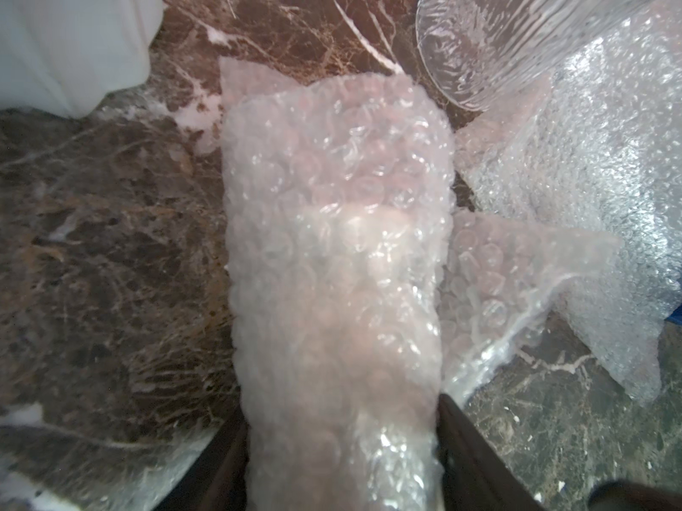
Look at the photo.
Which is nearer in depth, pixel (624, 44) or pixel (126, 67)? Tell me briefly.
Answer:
Pretty sure it's pixel (126, 67).
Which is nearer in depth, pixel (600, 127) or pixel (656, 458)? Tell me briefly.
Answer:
Pretty sure it's pixel (600, 127).
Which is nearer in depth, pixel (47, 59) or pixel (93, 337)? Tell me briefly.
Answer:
Pretty sure it's pixel (47, 59).
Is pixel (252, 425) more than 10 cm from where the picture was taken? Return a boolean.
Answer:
false
